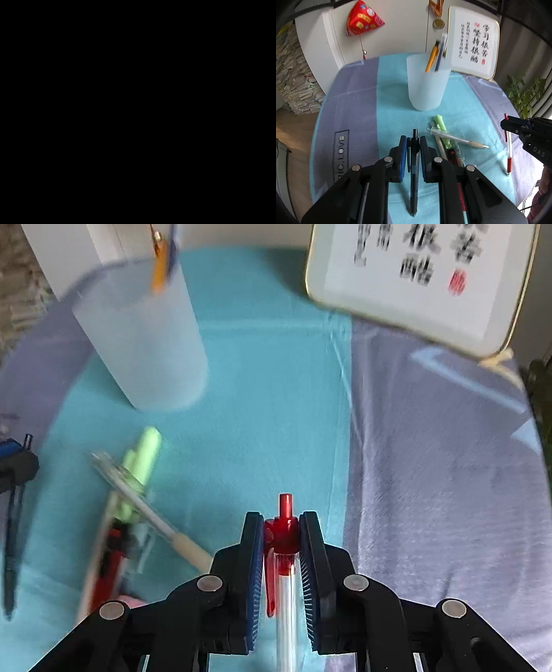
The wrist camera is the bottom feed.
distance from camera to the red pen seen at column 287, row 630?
Its depth is about 4.7 inches.
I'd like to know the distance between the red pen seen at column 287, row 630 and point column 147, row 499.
It comes to 4.9 inches.
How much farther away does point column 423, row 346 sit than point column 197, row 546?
2.9 inches more distance.
